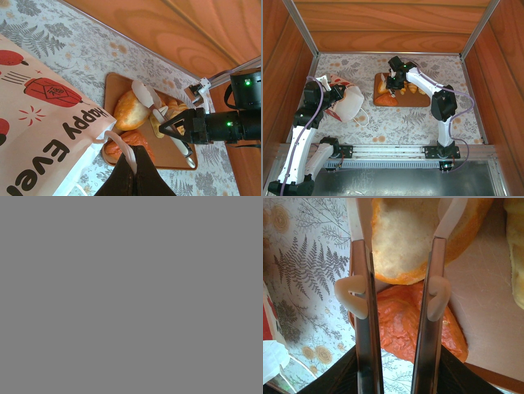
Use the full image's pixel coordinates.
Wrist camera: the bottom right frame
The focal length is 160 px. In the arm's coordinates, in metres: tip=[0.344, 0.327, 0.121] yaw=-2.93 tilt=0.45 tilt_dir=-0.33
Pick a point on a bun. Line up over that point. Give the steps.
Bun: pixel (406, 242)
Going straight down, the gripper lands at: (397, 350)
Error right in the picture ≈ -0.011 m (as if seen from straight overhead; perspective puts the point's pixel right of the landing spot)
Error up in the picture ≈ 0.066 m
Picture right, in the arm's axes = (cos(yaw), sin(yaw)) = (cos(-2.93), sin(-2.93)) = (-0.978, -0.210)
Picture up, in the arm's axes = (-sin(yaw), cos(yaw)) = (0.210, -0.978)
Move = error right × picture right + error up × picture up = -0.011 × (-0.978, -0.210) + 0.066 × (0.210, -0.978) = (0.025, -0.062) m
Goal = tip + move = (0.344, 0.327) + (0.025, -0.062) = (0.369, 0.265) m
Length of the move = √(0.025² + (-0.062)²) = 0.067 m
Lined up before the move (within 0.02 m)? 0.067 ≥ 0.02, so no
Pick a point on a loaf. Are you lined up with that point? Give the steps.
Loaf: pixel (406, 324)
Going straight down, the gripper lands at: (397, 350)
Error right in the picture ≈ -0.016 m (as if seen from straight overhead; perspective puts the point's pixel right of the landing spot)
Error up in the picture ≈ -0.011 m (as if seen from straight overhead; perspective puts the point's pixel above the landing spot)
Picture right, in the arm's axes = (cos(yaw), sin(yaw)) = (cos(-2.93), sin(-2.93)) = (-0.978, -0.210)
Picture up, in the arm's axes = (-sin(yaw), cos(yaw)) = (0.210, -0.978)
Move = error right × picture right + error up × picture up = -0.016 × (-0.978, -0.210) + (-0.011) × (0.210, -0.978) = (0.013, 0.014) m
Goal = tip + move = (0.344, 0.327) + (0.013, 0.014) = (0.357, 0.341) m
Length of the move = √(0.013² + 0.014²) = 0.019 m
Lined up (within 0.02 m)? 0.019 < 0.02, so yes
